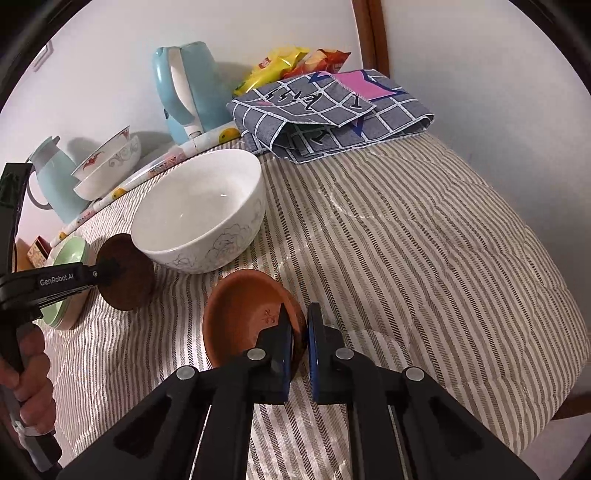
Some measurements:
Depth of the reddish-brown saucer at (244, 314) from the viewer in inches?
5.1 in
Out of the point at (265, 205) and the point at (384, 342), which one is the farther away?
The point at (265, 205)
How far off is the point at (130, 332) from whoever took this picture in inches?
6.4 in
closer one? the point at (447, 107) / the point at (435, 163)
The point at (435, 163)
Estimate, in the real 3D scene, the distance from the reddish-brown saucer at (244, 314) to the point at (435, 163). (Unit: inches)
10.3 in
